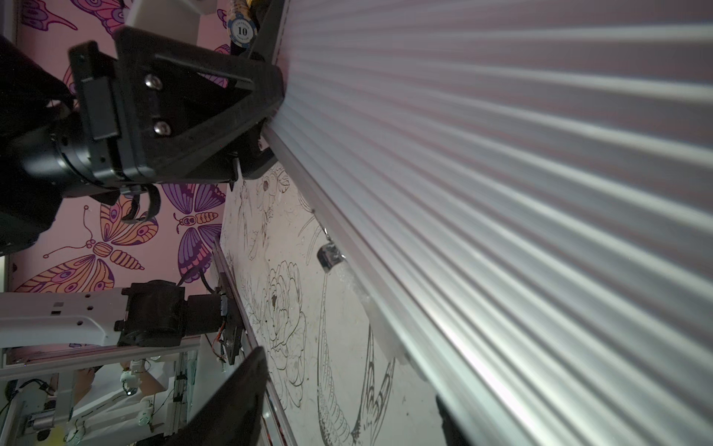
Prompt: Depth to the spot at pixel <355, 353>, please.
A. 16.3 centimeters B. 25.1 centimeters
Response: A

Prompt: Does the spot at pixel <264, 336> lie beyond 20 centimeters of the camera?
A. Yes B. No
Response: A

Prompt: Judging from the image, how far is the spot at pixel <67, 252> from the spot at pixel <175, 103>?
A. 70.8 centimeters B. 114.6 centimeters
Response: A

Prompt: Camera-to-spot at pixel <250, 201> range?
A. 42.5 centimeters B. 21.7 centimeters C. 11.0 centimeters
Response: A

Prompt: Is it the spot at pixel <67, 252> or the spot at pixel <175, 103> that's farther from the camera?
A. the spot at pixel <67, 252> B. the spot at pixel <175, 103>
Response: A

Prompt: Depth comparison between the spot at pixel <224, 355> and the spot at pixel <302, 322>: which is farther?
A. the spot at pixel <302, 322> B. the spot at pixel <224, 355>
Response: B

